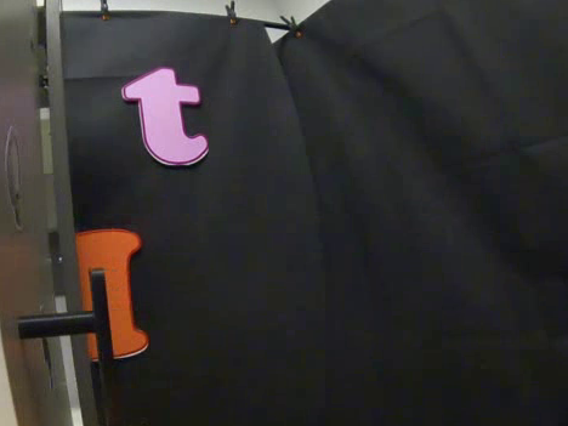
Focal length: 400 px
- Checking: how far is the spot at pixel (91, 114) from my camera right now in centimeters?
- 76.7 centimetres
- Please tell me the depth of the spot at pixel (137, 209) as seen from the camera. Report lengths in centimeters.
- 78.9 centimetres
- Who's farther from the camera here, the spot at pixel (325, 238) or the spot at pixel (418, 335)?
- the spot at pixel (325, 238)
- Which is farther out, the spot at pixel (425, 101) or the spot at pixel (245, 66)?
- the spot at pixel (245, 66)
